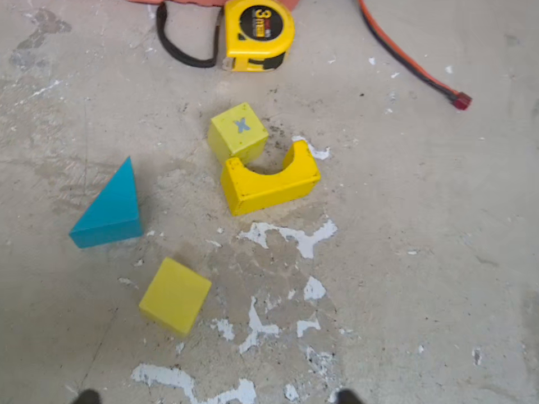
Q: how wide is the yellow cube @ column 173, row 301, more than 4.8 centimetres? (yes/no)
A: No.
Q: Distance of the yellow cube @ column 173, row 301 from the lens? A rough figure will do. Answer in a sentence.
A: That's 20 centimetres.
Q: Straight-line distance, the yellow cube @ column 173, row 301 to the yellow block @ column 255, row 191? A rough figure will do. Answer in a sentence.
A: The distance is about 8 centimetres.
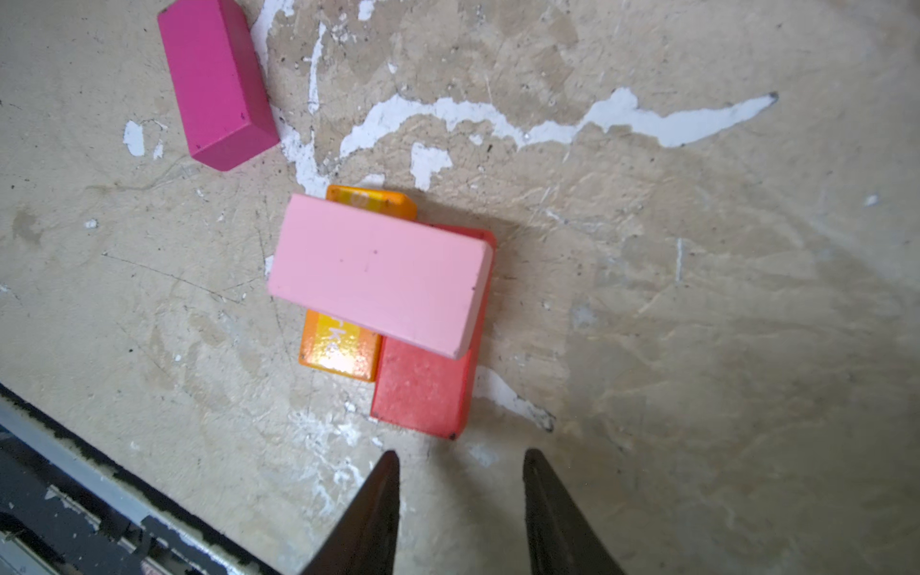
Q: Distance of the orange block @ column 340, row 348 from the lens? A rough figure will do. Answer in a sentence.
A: That's 10 centimetres.
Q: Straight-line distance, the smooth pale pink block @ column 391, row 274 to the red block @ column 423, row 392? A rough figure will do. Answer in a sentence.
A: The distance is about 4 centimetres.
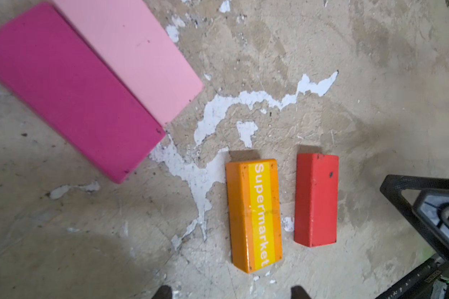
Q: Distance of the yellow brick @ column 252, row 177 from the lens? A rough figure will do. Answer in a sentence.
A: That's 13 centimetres.
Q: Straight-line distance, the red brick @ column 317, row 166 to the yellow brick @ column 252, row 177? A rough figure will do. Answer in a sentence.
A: The distance is about 6 centimetres.
